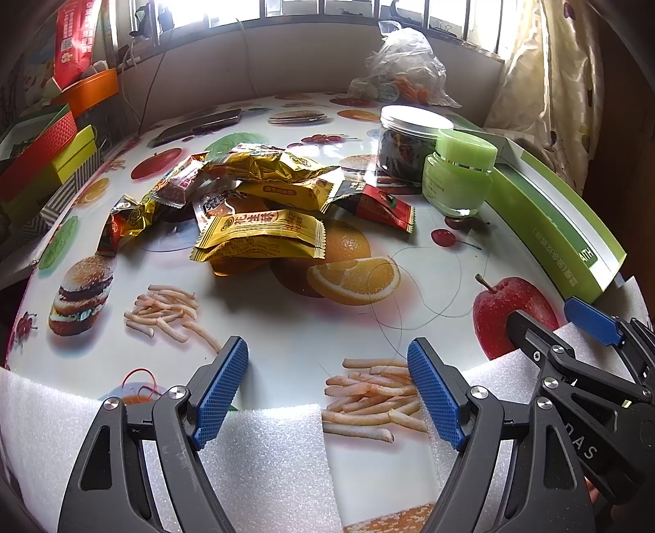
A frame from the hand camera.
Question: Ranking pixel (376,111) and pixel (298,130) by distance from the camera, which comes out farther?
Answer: pixel (376,111)

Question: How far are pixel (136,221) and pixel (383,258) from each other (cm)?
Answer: 19.6 cm

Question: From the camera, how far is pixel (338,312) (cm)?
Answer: 13.5 cm

